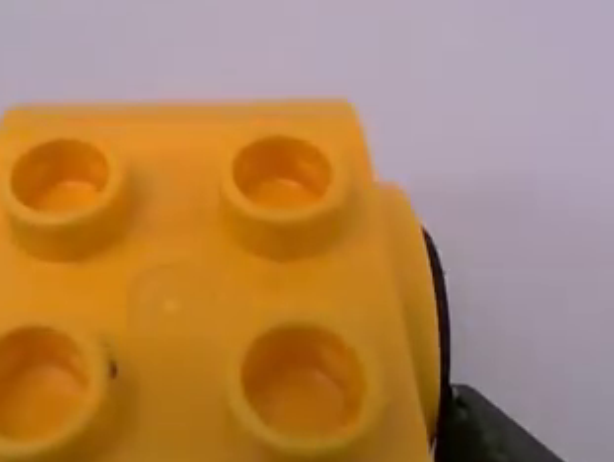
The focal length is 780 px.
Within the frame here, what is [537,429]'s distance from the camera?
4.80 inches

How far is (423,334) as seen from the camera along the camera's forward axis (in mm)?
85

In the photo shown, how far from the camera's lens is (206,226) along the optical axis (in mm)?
77

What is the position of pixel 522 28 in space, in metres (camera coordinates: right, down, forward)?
(0.041, -0.039, 0.151)

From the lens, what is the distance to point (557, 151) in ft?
0.46

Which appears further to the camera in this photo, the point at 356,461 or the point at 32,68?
the point at 32,68

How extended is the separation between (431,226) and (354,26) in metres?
0.04

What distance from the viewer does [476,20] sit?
15.3 centimetres

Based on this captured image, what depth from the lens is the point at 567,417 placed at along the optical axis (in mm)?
122

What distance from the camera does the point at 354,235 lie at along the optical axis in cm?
7.9

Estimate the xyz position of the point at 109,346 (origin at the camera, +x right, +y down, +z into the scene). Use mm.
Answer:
(-18, 10, 68)

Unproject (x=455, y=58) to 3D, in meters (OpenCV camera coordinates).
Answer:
(0.028, -0.033, 0.149)

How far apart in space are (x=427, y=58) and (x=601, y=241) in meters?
0.04

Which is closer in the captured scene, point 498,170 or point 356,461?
point 356,461

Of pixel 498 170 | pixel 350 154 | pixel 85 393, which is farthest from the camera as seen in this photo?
pixel 498 170

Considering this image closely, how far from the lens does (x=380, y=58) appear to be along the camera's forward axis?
15.0 cm

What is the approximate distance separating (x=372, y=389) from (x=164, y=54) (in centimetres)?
10.7

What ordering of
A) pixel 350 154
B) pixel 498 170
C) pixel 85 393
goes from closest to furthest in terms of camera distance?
pixel 85 393 → pixel 350 154 → pixel 498 170

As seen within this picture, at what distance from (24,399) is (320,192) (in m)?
0.03

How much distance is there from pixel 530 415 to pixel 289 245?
6.4 centimetres

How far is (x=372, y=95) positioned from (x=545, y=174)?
33mm

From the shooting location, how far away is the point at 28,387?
0.217ft
